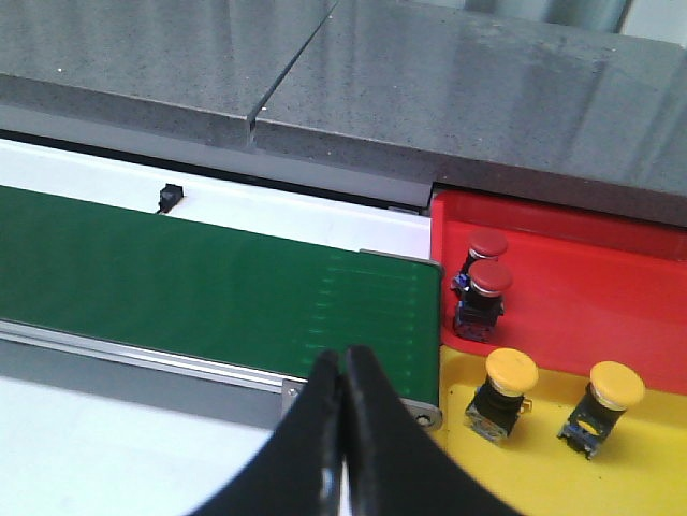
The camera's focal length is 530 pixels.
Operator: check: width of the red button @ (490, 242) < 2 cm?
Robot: nope
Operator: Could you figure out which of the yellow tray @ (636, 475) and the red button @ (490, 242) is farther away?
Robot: red button
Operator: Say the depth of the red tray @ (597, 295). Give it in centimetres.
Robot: 57.1
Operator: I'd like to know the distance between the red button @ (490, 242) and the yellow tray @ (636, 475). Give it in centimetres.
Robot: 21.8
